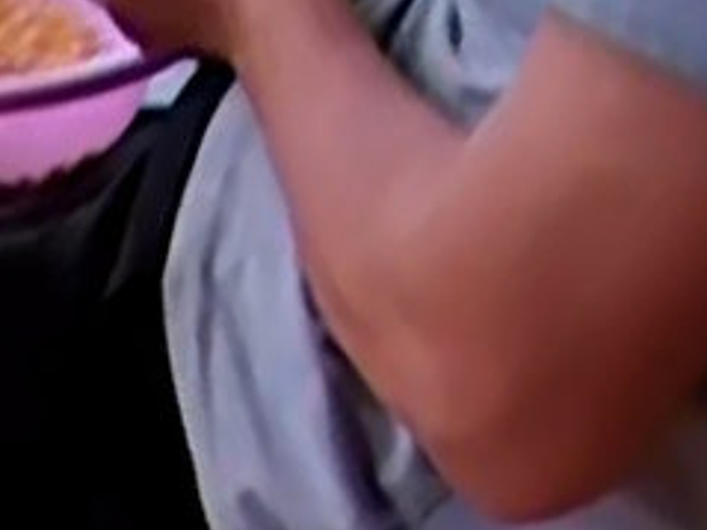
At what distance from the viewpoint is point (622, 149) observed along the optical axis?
57.7cm

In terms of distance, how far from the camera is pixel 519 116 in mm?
596

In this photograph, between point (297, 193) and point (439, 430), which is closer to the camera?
point (439, 430)

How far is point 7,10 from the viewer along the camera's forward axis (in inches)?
44.27

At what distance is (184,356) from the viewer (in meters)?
0.761

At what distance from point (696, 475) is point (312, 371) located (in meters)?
0.126

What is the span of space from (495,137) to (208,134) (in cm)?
21.6

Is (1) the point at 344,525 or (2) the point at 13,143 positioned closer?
(1) the point at 344,525

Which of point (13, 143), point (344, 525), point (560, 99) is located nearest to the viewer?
point (560, 99)

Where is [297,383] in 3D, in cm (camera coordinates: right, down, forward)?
(-1.8, 3.8, 73.4)

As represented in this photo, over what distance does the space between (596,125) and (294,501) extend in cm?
20.4

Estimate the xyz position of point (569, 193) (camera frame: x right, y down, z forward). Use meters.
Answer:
(0.054, -0.018, 0.584)

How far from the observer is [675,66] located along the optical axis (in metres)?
0.584

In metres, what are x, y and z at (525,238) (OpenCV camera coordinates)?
(0.044, -0.007, 0.595)

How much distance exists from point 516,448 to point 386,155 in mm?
95

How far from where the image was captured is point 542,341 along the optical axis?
601mm

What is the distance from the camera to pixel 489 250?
0.604 m

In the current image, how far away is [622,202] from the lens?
1.906ft

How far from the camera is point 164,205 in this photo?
2.570ft

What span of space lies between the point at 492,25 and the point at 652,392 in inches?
6.16

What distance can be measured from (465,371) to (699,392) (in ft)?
0.258

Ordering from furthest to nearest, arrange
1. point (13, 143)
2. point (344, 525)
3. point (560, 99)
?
point (13, 143) > point (344, 525) > point (560, 99)
